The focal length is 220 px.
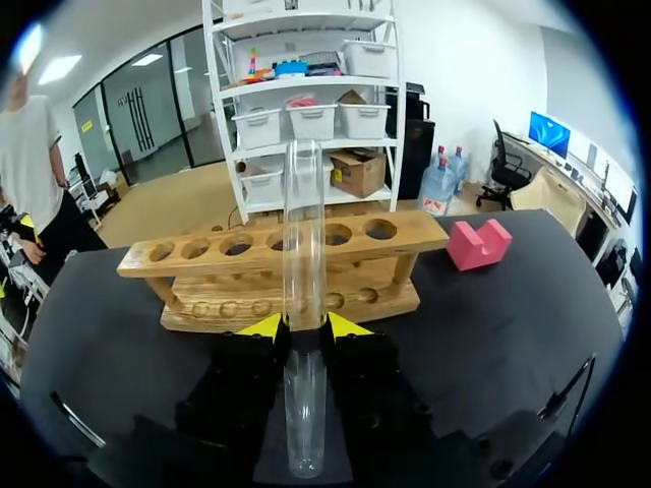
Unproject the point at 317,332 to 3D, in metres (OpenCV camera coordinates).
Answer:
(0.003, 0.043, 0.088)

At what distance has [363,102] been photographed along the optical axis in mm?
1264

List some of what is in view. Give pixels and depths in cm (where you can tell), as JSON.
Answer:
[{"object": "clear test tube", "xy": [303, 214]}, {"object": "wooden rack", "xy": [214, 266], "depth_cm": 11.7}, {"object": "pink notched block", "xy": [477, 245], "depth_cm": 17.5}]

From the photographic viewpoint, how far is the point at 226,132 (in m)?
1.137

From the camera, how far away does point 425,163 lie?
151.2cm

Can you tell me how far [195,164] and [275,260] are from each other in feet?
11.780

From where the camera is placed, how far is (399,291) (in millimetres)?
169

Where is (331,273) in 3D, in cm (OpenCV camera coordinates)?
(1.8, 3.4, 19.4)

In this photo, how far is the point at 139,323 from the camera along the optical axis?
164 millimetres

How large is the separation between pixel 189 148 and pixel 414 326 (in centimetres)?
360.0

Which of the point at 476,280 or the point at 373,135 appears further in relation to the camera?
the point at 373,135

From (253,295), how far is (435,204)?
160.7 centimetres

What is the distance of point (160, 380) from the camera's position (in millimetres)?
121

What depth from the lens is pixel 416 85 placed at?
127.9cm

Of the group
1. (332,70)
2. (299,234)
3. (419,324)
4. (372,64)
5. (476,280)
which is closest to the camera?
(299,234)

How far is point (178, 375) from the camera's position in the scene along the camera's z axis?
12.8 centimetres

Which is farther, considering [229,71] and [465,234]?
[229,71]

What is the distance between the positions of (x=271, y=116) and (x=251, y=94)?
0.543 meters
